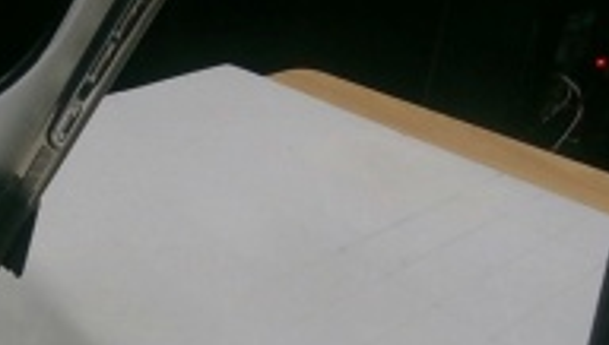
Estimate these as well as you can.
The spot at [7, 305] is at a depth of 30.1 cm.
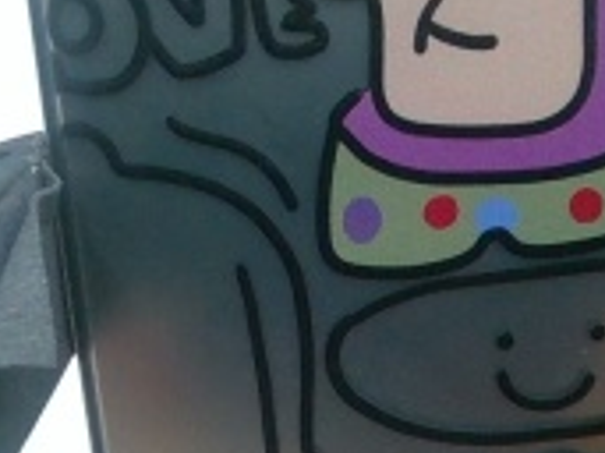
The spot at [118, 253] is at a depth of 8.7 cm.
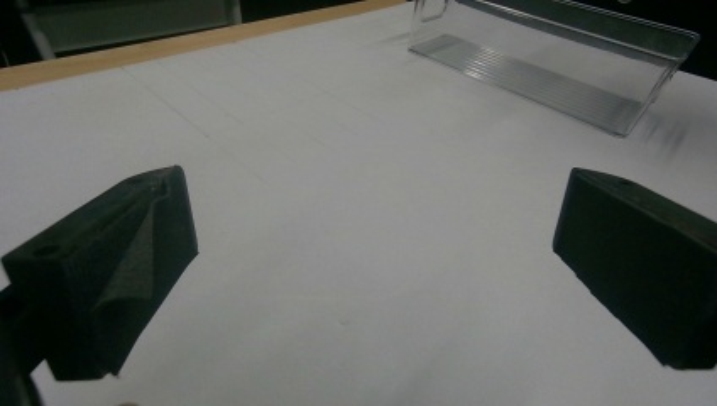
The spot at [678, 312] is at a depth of 6.6 cm.
